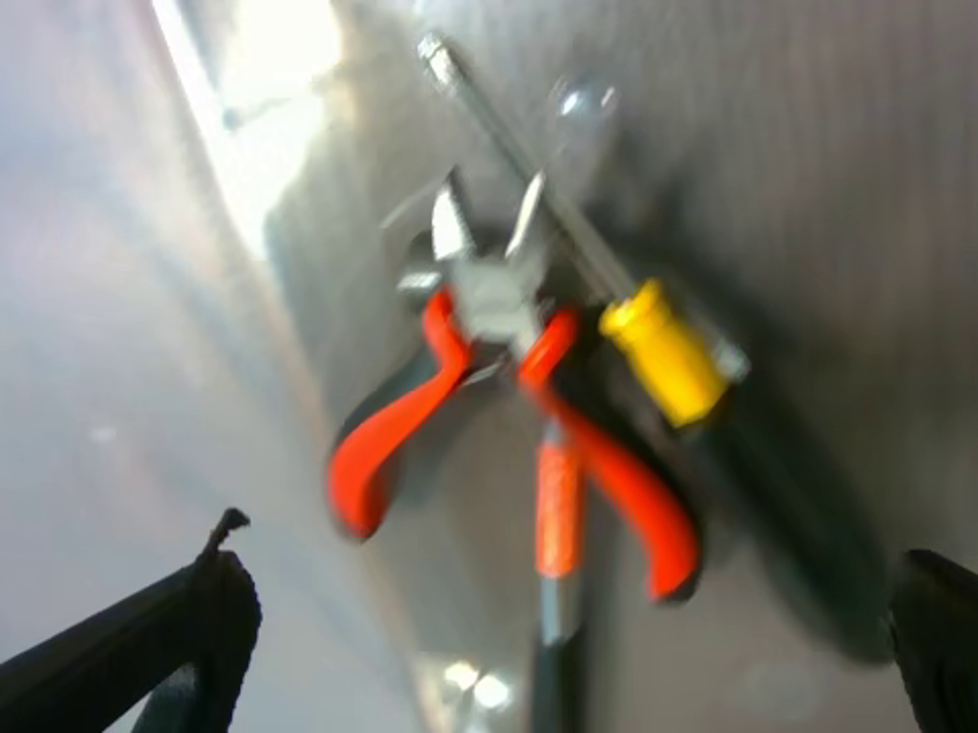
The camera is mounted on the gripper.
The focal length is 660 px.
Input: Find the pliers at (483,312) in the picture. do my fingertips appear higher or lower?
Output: lower
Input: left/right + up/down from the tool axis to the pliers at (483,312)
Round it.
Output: left 1 centimetre and up 3 centimetres
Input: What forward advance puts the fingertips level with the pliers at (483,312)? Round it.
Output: roughly 3 centimetres
